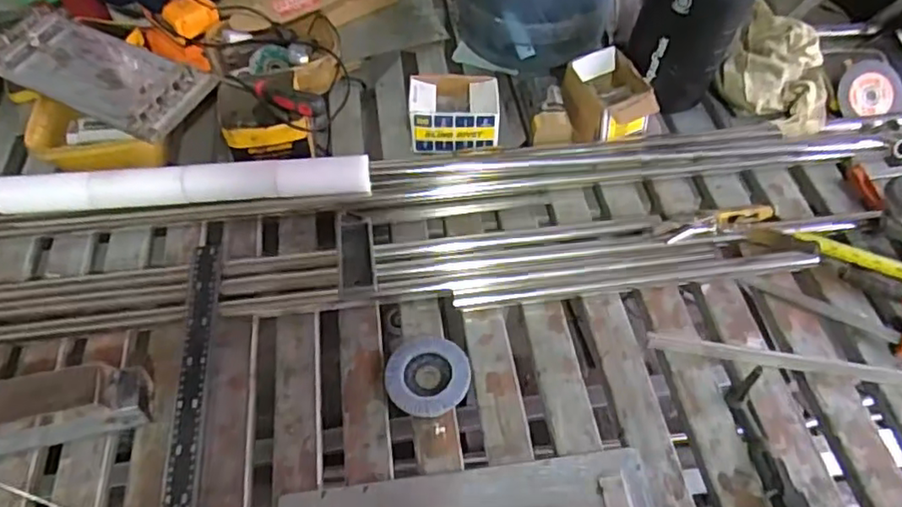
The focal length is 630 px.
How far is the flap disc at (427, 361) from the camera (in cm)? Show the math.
Opposite edges: (384, 376), (471, 376)
Physical size ~ 10.3 cm
Size in the image = 471 - 384 = 87 px
Distance = focal length * physical size / size in the image = 630 * 10.3 / 87 = 74.6 cm
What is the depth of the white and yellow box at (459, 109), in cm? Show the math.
Opposite edges: (408, 113), (500, 113)
Physical size ~ 13.9 cm
Size in the image = 500 - 408 = 92 px
Distance = focal length * physical size / size in the image = 630 * 13.9 / 92 = 95.2 cm
